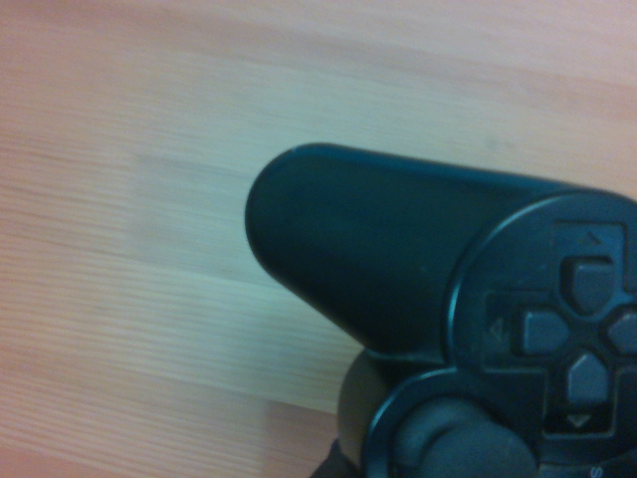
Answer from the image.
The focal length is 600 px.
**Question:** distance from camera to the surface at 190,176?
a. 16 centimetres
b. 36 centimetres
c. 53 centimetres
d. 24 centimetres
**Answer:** d.

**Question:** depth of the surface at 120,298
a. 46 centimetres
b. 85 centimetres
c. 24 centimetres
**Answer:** c.

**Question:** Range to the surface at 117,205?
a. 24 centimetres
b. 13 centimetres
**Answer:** a.

